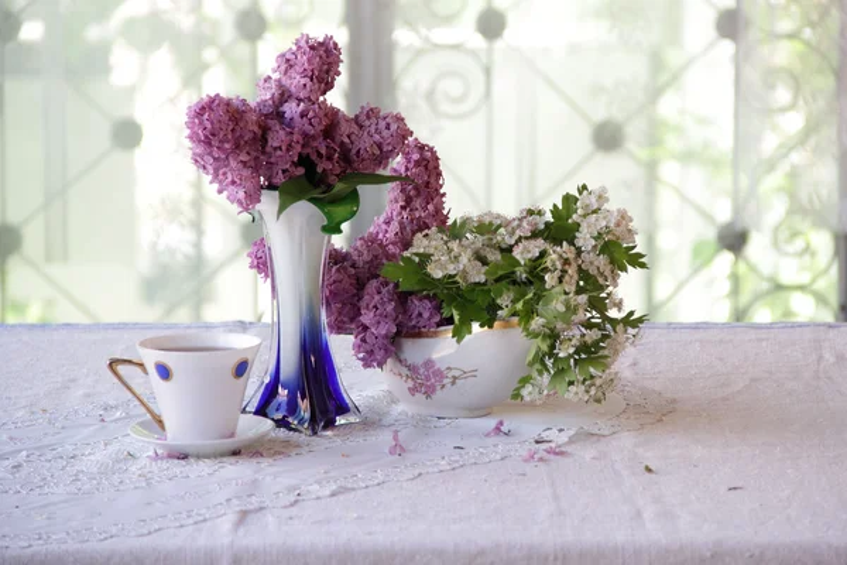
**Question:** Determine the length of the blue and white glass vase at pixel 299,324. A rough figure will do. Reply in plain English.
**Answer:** It's 0.2 metres long.

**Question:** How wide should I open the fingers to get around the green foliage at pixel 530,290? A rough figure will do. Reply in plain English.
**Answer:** Best guess: 0.2 metres.

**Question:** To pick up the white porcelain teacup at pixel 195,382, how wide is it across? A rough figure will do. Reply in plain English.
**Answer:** It's about 0.1 metres across.

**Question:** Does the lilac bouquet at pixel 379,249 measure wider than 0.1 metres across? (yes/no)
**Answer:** yes

